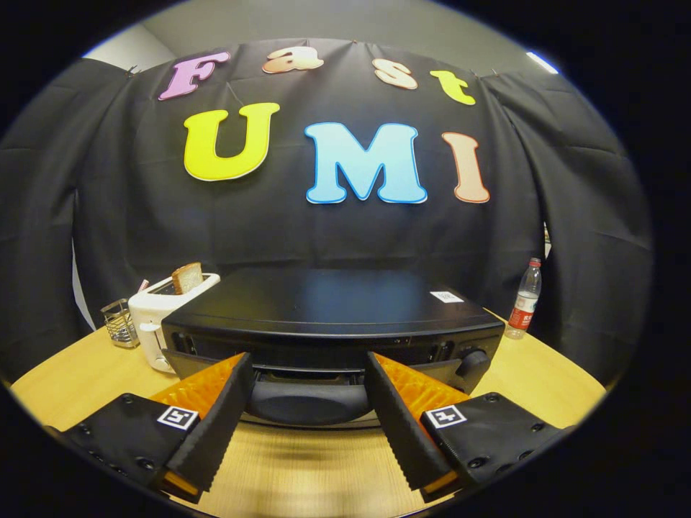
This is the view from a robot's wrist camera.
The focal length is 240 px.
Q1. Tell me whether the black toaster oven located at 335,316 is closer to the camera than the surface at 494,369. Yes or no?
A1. Yes

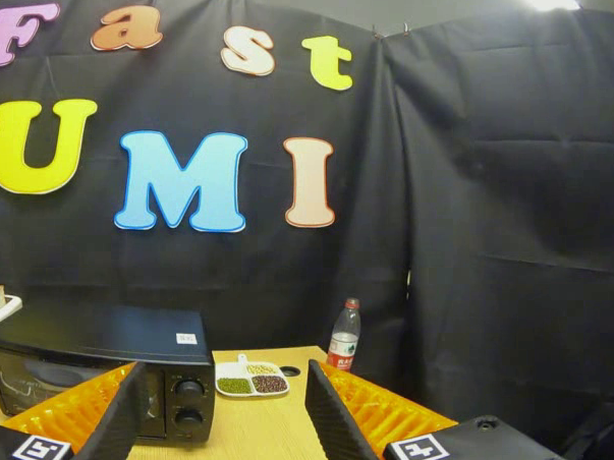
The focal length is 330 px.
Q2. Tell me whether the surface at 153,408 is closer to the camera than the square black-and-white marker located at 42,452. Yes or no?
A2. No

